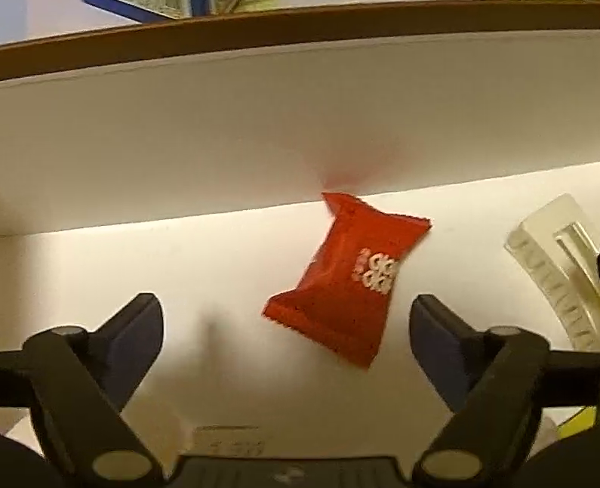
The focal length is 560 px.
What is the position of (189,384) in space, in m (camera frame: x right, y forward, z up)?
(-0.043, 0.216, -0.056)

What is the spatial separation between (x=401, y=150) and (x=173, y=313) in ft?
0.369

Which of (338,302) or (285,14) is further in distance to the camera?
(338,302)

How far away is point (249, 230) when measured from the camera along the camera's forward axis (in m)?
0.241

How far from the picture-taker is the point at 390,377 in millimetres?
221

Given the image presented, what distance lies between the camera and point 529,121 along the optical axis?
210 mm

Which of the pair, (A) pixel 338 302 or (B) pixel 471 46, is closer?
(B) pixel 471 46

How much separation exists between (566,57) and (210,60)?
121mm

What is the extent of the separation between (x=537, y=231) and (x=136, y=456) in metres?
0.197

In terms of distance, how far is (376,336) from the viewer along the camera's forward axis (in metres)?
0.220

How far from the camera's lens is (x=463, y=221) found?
0.248 metres

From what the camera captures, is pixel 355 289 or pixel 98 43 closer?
pixel 98 43

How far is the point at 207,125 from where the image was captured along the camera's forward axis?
0.178 m

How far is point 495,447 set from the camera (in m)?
0.068

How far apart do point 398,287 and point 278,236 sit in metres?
0.055

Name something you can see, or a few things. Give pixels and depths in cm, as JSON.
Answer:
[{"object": "red candy packet", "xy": [349, 279], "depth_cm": 21.4}, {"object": "clip", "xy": [561, 271], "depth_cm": 21.4}, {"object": "brown box", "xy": [304, 29], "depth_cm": 14.5}]

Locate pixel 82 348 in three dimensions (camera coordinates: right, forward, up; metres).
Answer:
(-0.042, 0.104, -0.021)

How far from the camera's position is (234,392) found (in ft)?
0.708
